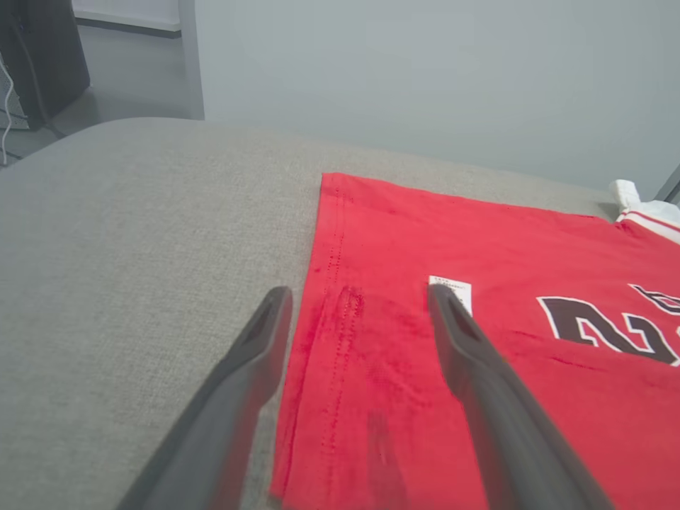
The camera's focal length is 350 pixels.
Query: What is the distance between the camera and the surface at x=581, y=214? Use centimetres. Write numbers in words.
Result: thirty-one centimetres
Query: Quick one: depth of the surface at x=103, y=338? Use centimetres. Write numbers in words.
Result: seventeen centimetres
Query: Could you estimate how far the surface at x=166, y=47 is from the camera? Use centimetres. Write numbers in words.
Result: two hundred seventeen centimetres
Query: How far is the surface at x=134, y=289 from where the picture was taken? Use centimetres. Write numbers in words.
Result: nineteen centimetres
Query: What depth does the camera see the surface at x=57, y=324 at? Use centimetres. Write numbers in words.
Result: seventeen centimetres
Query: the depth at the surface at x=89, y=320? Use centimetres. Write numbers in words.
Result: seventeen centimetres
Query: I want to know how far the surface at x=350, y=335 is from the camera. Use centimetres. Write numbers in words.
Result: seventeen centimetres
